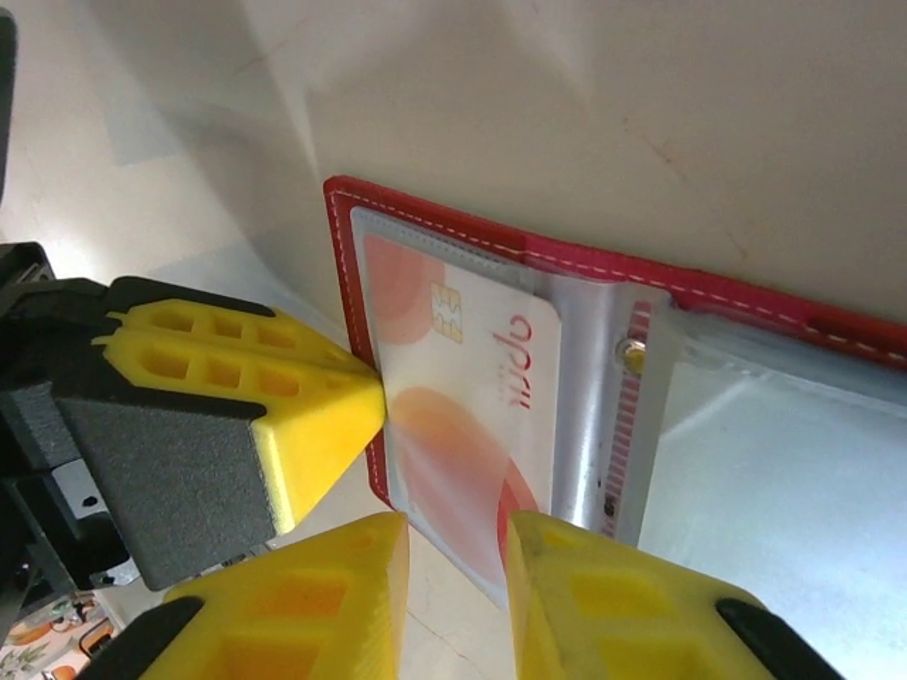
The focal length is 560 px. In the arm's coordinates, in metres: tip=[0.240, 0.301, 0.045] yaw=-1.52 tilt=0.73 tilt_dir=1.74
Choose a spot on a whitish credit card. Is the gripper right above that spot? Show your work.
Whitish credit card: at (468, 398)
Spot straight below the gripper: (540, 463)
Error right in the picture ≈ -0.020 m
Error up in the picture ≈ 0.006 m
Picture right, in the arm's axes = (cos(yaw), sin(yaw)) = (cos(-1.52), sin(-1.52)) = (0.051, -0.999)
Picture up, in the arm's axes = (-sin(yaw), cos(yaw)) = (0.999, 0.051)
Move = error right × picture right + error up × picture up = -0.020 × (0.051, -0.999) + 0.006 × (0.999, 0.051) = (0.005, 0.020) m
Goal = tip + move = (0.240, 0.301) + (0.005, 0.020) = (0.245, 0.321) m
Distance to move = √(0.005² + 0.020²) = 0.021 m
Lined up (within 0.02 m)? 0.021 ≥ 0.02, so no
